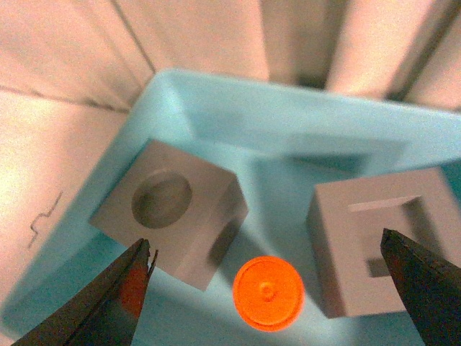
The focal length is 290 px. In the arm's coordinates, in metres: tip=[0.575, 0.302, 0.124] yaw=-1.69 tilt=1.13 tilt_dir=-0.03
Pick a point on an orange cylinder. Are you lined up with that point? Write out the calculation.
Orange cylinder: at (268, 293)
Where the gripper would land, going straight down: (267, 299)
Gap right in the picture ~ 0.001 m
Gap up in the picture ~ 0.004 m
Picture right, in the arm's axes = (cos(yaw), sin(yaw)) = (cos(-1.69), sin(-1.69)) = (-0.119, -0.993)
Picture up, in the arm's axes = (-sin(yaw), cos(yaw)) = (0.993, -0.119)
Move = gap right * picture right + gap up * picture up = 0.001 * (-0.119, -0.993) + 0.004 * (0.993, -0.119) = (0.004, -0.001) m
Target = tip + move = (0.575, 0.302) + (0.004, -0.001) = (0.579, 0.301) m
Distance to move = sqrt(0.004**2 + (-0.001)**2) = 0.004 m
Lined up (within 0.02 m)? 0.004 < 0.02, so yes
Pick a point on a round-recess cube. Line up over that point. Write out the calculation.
Round-recess cube: at (172, 209)
Where the gripper would land, going straight down: (267, 299)
Gap right in the picture ~ -0.070 m
Gap up in the picture ~ 0.067 m
Picture right, in the arm's axes = (cos(yaw), sin(yaw)) = (cos(-1.69), sin(-1.69)) = (-0.119, -0.993)
Picture up, in the arm's axes = (-sin(yaw), cos(yaw)) = (0.993, -0.119)
Move = gap right * picture right + gap up * picture up = -0.070 * (-0.119, -0.993) + 0.067 * (0.993, -0.119) = (0.075, 0.062) m
Target = tip + move = (0.575, 0.302) + (0.075, 0.062) = (0.650, 0.364) m
Distance to move = sqrt(0.075**2 + 0.062**2) = 0.097 m
Lined up before the move (within 0.02 m)? 0.097 >= 0.02, so no
